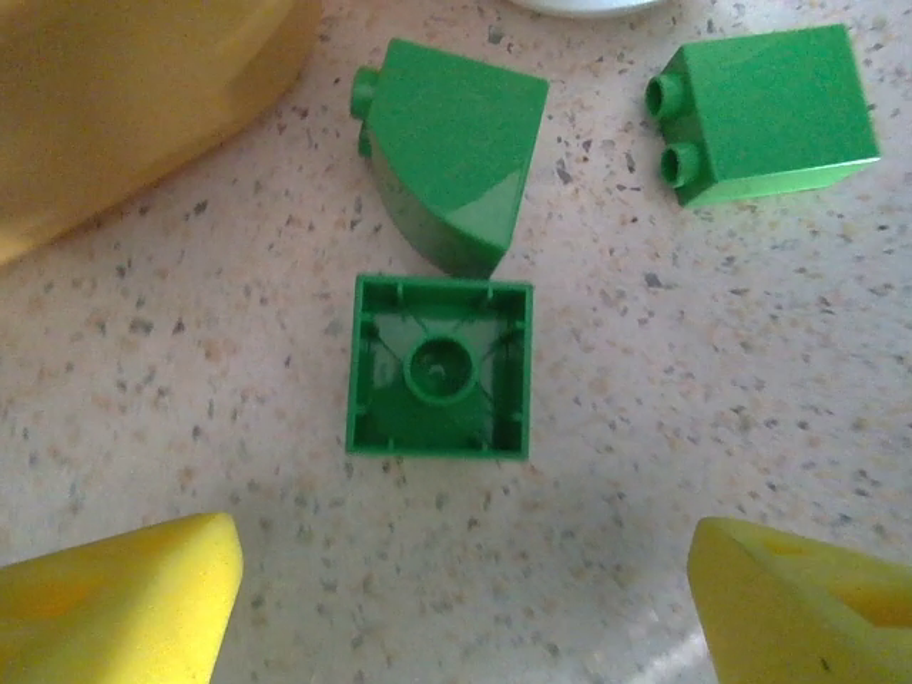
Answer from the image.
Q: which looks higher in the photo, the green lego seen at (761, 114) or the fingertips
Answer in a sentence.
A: In the photo, the green lego seen at (761, 114) appears higher than the fingertips.
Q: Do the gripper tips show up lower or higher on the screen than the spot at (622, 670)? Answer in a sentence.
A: The gripper tips are higher in the photo.
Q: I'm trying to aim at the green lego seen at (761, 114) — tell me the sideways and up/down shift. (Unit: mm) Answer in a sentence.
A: Move the gripper 62 millimetres right and 63 millimetres up.
